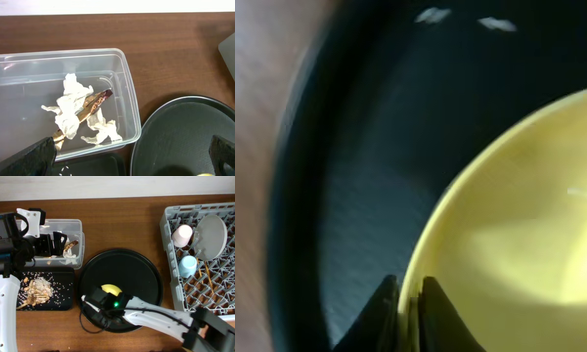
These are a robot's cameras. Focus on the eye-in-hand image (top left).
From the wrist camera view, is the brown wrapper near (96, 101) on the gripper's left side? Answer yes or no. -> yes
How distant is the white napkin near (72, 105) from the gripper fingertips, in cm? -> 26.6 centimetres
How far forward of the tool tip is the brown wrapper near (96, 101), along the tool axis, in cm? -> 23.0 centimetres
